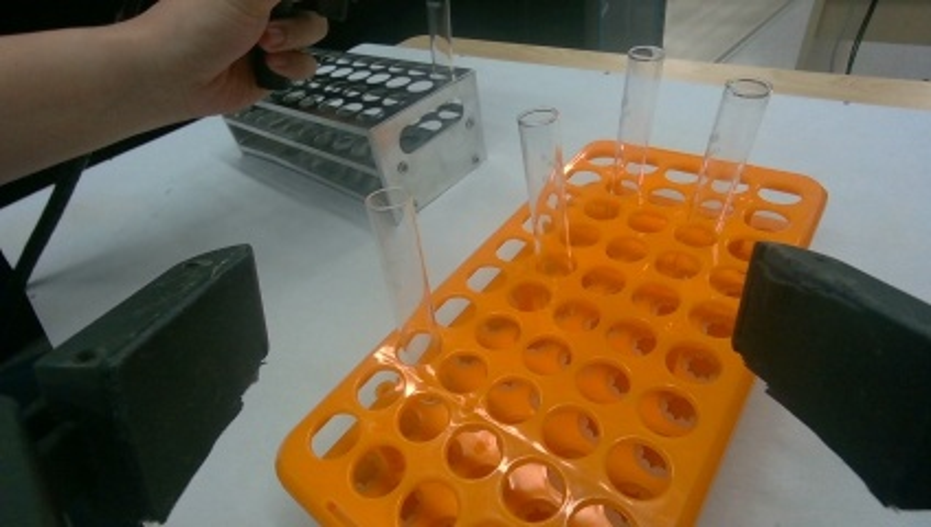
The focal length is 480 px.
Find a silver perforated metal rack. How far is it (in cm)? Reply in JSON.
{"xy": [374, 126], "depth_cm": 29.7}
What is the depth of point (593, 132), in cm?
39.3
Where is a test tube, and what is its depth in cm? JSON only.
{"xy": [539, 121], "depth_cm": 17.1}
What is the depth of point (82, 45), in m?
0.273
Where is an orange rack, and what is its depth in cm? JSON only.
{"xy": [556, 422], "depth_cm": 15.9}
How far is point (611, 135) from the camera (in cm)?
38.4
